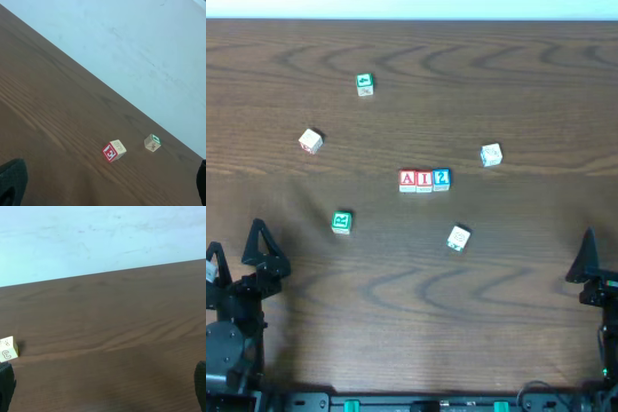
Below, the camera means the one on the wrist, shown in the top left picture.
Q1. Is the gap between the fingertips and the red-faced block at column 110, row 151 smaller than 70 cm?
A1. yep

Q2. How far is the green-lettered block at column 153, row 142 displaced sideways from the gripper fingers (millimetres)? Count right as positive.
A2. +107

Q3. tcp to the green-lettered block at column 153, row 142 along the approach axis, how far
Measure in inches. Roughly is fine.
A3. 12

